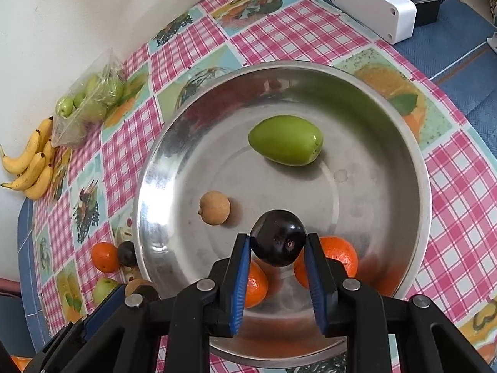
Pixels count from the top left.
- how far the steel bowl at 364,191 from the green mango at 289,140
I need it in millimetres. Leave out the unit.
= 66
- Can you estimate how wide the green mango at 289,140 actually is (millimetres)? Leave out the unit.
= 35
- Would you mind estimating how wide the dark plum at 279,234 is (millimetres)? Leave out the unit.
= 27
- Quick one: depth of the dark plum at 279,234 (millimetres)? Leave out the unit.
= 114
